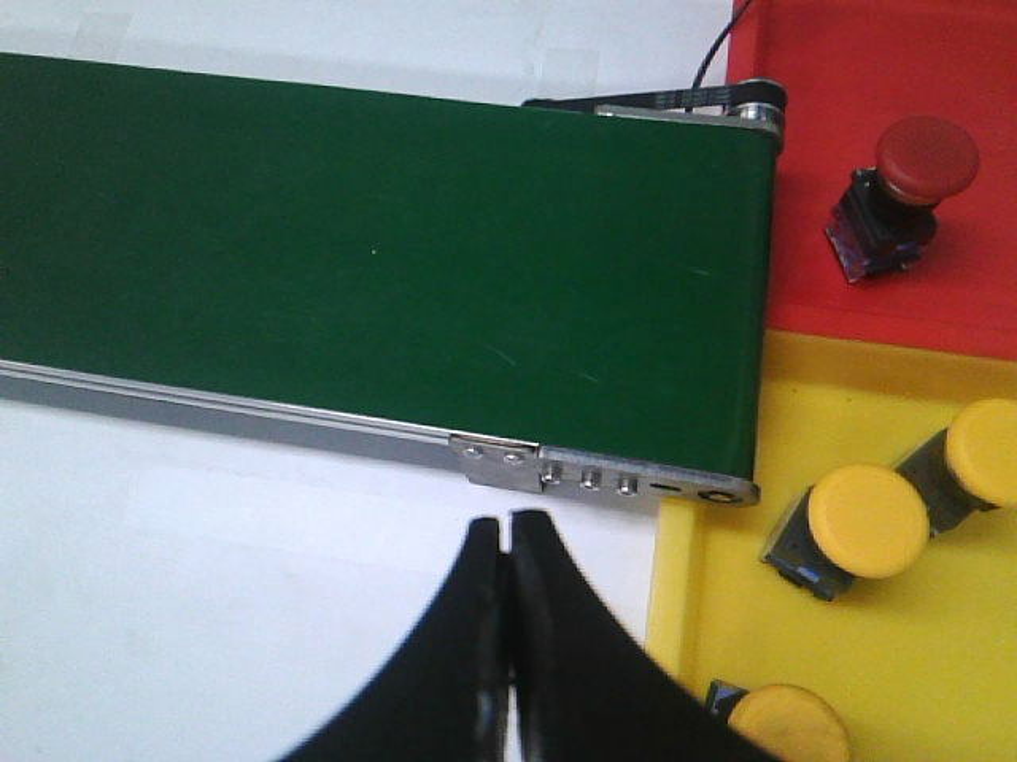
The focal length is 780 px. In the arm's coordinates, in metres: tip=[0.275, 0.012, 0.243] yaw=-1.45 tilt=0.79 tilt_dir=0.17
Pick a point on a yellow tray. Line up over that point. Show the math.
Yellow tray: pixel (699, 589)
Spot straight below the gripper: (553, 673)
Gap right in the picture: about 0.062 m
Gap up in the picture: about 0.030 m
Picture right, in the arm's axes = (cos(yaw), sin(yaw)) = (cos(-1.45), sin(-1.45)) = (0.121, -0.993)
Picture up, in the arm's axes = (-sin(yaw), cos(yaw)) = (0.993, 0.121)
Move = gap right * picture right + gap up * picture up = 0.062 * (0.121, -0.993) + 0.030 * (0.993, 0.121) = (0.037, -0.058) m
Target = tip + move = (0.275, 0.012) + (0.037, -0.058) = (0.312, -0.046) m
Length of the move = sqrt(0.037^2 + (-0.058)^2) = 0.069 m
Lined up already (within 0.02 m)? 0.069 >= 0.02, so no
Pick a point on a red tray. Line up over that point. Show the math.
Red tray: pixel (954, 64)
Spot straight below the gripper: (553, 673)
Gap right in the picture: about 0.222 m
Gap up in the picture: about 0.293 m
Picture right, in the arm's axes = (cos(yaw), sin(yaw)) = (cos(-1.45), sin(-1.45)) = (0.121, -0.993)
Picture up, in the arm's axes = (-sin(yaw), cos(yaw)) = (0.993, 0.121)
Move = gap right * picture right + gap up * picture up = 0.222 * (0.121, -0.993) + 0.293 * (0.993, 0.121) = (0.318, -0.185) m
Target = tip + move = (0.275, 0.012) + (0.318, -0.185) = (0.593, -0.173) m
Length of the move = sqrt(0.318^2 + (-0.185)^2) = 0.368 m
Lined up already (within 0.02 m)? 0.368 >= 0.02, so no
